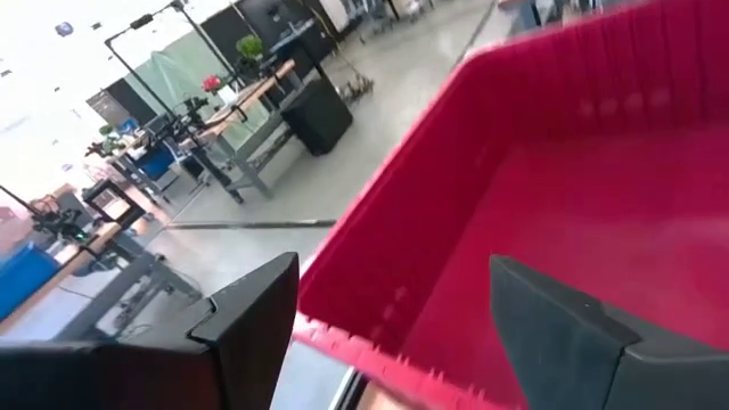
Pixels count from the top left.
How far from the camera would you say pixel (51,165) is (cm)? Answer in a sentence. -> It's roughly 360 cm from the lens.
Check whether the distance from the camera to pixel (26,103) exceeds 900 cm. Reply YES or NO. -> NO
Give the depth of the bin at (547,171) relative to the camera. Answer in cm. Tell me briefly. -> Depth: 63 cm.
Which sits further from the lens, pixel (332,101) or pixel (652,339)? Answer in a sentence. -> Pixel (332,101) is more distant.
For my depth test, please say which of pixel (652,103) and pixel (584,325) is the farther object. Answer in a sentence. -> It would be pixel (652,103).
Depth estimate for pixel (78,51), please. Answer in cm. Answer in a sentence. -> That's 375 cm.
